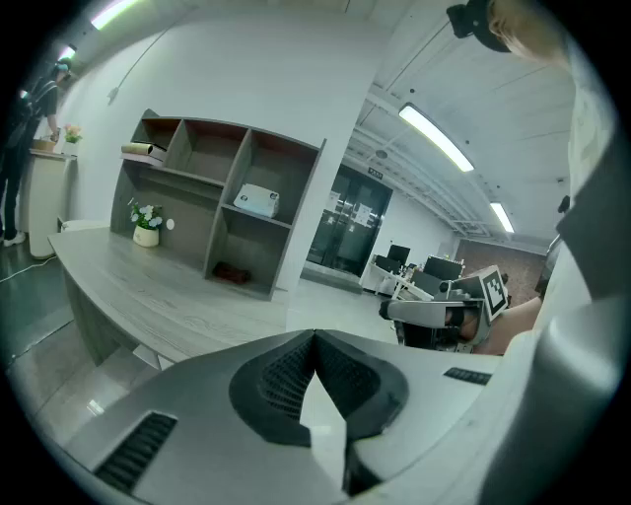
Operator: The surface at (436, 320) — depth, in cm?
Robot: about 14.2 cm
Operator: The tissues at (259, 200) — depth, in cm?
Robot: about 46.7 cm
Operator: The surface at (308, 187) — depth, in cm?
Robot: about 46.0 cm
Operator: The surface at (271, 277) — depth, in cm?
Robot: about 63.2 cm
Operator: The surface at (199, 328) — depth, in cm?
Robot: about 26.7 cm
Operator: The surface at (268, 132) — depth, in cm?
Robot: about 40.3 cm
